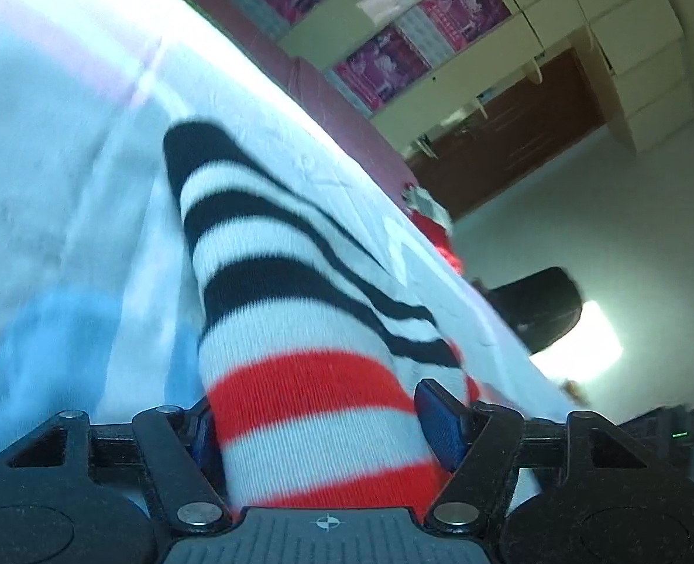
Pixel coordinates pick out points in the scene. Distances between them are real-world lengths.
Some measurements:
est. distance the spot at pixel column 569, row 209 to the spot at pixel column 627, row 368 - 1.4 meters.
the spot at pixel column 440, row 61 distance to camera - 2.5 meters.
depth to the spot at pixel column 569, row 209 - 3.3 meters.
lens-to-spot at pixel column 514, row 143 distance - 3.4 meters.
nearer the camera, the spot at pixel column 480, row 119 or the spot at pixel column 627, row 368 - The spot at pixel column 627, row 368.
